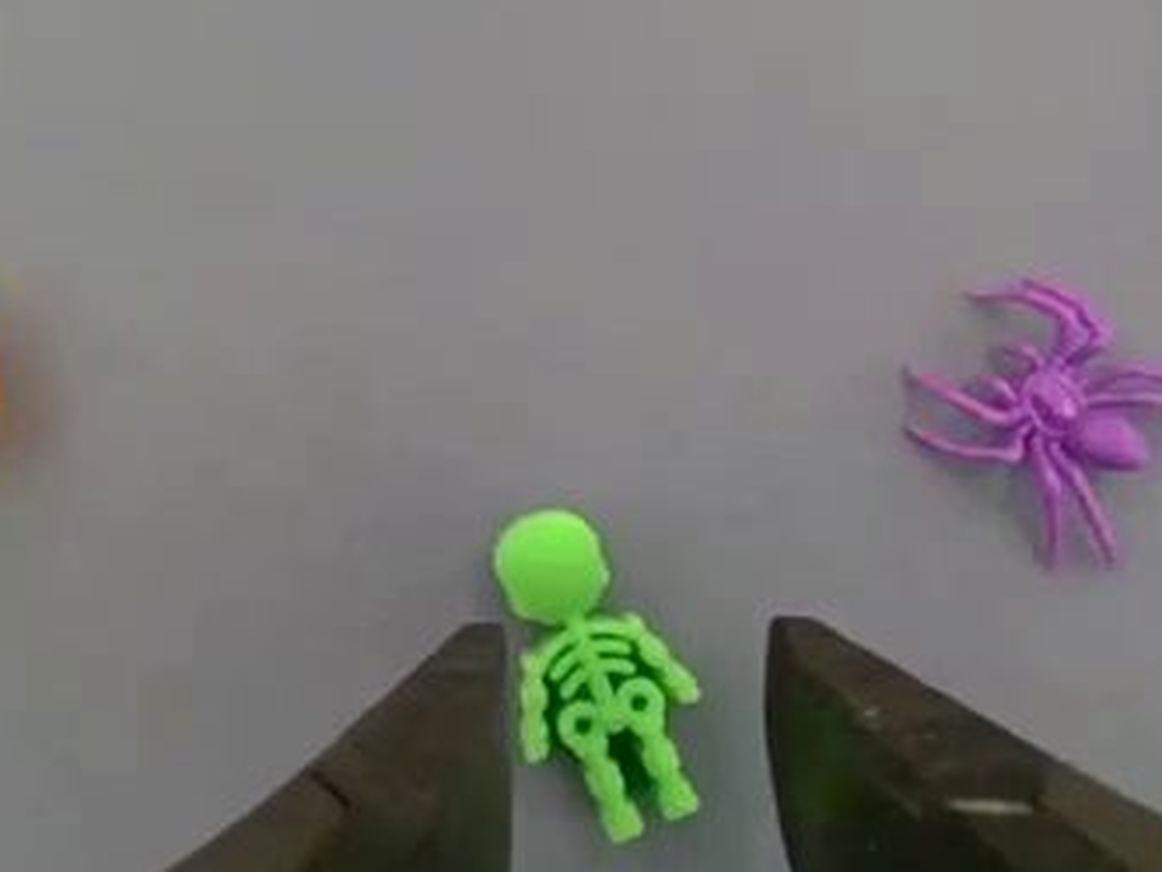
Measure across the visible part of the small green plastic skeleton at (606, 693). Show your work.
True size ≈ 3.4 cm
Opposite edges: (580, 517), (628, 839)
Apparent size = sqrt((628 - 580)^2 + (839 - 517)^2) = 326 px
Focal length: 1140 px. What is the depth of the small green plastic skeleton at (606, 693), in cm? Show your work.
Depth = focal length * true size / apparent size = 1140 * 3.4 / 326 = 11.9 cm
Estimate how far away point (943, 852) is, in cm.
6.9
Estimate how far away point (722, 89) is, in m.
0.13
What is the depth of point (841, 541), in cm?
12.7
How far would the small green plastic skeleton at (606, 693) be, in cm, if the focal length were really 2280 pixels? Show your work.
Depth = focal length * true size / apparent size = 2280 * 3.4 / 326 = 23.8 cm
